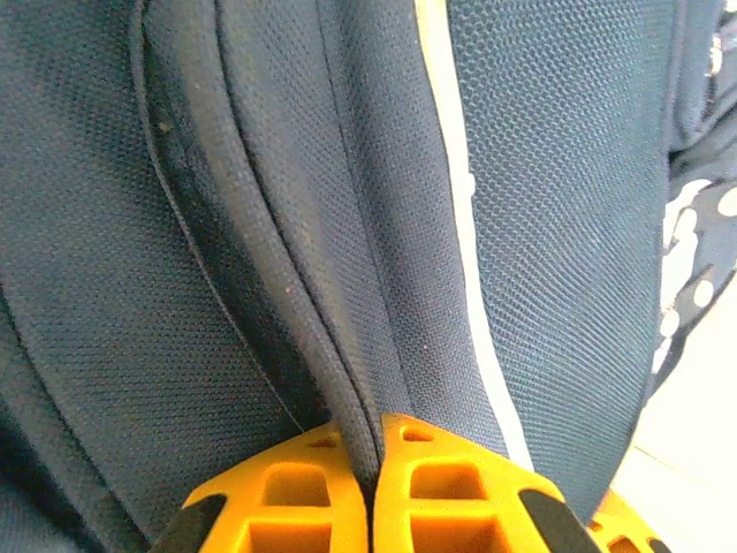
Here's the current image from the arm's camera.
Prompt: How far is the point at (104, 100) located from the table at (697, 461)?
Response: approx. 77.3 centimeters

Prompt: How far is the point at (213, 506) located from the point at (306, 346)?
Response: approx. 2.5 centimeters

Prompt: How far is the point at (165, 280) located from the point at (480, 493)?
Response: approx. 6.2 centimeters

